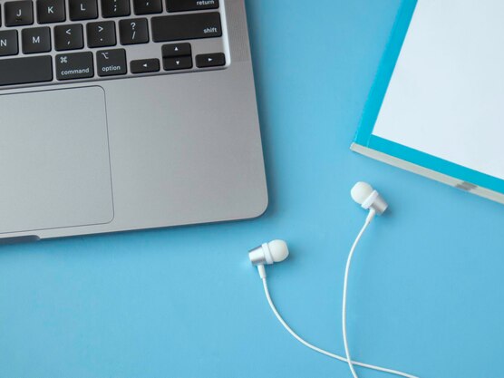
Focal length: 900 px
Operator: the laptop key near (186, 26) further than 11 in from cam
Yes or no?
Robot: Yes.
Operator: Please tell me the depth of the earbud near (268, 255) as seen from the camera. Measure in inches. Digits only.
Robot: 20.5
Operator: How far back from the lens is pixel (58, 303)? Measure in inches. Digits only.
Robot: 20.7
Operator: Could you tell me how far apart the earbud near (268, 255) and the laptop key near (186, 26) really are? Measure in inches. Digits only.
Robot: 5.6
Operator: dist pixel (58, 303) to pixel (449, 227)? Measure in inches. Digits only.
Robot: 9.3
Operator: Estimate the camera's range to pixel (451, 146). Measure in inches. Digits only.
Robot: 21.2
